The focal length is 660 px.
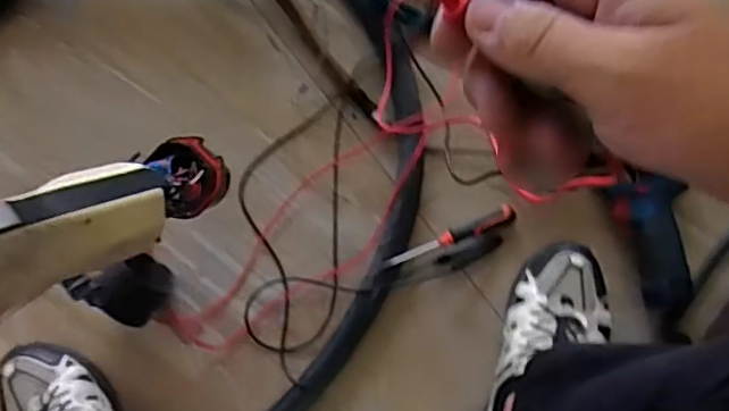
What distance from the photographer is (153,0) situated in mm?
796

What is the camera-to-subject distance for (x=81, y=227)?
470 millimetres

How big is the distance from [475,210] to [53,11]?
55.8 cm

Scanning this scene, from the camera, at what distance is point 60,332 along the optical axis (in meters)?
0.739

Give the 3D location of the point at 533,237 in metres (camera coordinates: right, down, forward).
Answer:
(0.196, 0.038, 0.770)

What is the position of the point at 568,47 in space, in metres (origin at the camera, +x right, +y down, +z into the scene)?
(0.061, -0.047, 0.197)

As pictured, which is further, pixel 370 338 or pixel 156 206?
pixel 370 338

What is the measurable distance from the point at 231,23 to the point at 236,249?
274 mm

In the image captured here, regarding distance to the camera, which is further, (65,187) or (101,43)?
(101,43)

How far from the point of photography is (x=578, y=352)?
515mm

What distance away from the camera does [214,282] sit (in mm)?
752

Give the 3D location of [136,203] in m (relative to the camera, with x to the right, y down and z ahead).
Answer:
(-0.176, -0.001, 0.511)

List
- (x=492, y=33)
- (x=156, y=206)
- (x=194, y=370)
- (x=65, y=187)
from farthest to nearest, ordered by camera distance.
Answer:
(x=194, y=370) → (x=156, y=206) → (x=65, y=187) → (x=492, y=33)

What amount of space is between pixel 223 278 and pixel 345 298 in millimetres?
141

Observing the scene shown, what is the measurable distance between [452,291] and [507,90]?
1.799 ft

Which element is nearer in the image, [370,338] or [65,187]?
[65,187]

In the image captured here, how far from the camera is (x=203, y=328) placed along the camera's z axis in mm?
743

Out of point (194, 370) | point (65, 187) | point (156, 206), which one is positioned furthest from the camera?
point (194, 370)

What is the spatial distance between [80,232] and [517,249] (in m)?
0.481

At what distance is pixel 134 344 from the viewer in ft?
2.419

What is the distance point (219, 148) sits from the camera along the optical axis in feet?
2.603

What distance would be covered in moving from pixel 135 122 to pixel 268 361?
32.5 centimetres

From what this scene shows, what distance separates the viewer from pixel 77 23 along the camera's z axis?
79.8 centimetres
